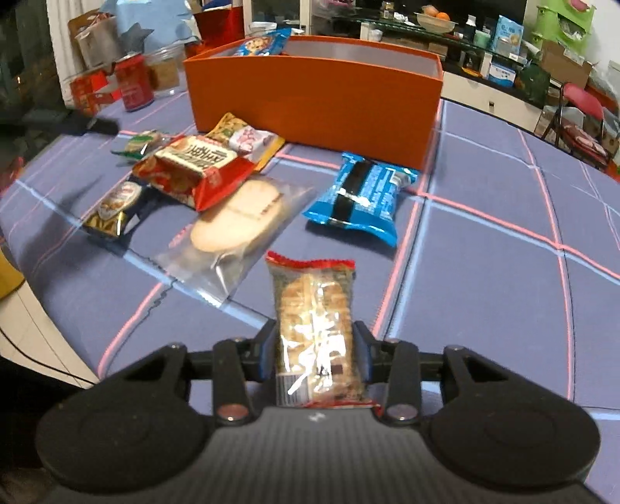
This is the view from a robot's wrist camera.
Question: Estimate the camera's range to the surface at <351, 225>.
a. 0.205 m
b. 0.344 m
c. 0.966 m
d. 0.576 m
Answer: a.

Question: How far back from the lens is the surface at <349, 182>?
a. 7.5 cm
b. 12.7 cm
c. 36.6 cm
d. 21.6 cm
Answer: d.

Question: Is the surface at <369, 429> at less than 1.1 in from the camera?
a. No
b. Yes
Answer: a.

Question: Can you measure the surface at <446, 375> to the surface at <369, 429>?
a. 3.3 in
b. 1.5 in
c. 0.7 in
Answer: b.

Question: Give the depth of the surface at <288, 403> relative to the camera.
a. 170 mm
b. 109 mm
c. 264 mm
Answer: b.

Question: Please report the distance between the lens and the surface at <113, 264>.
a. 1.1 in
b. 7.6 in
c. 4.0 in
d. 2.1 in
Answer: b.

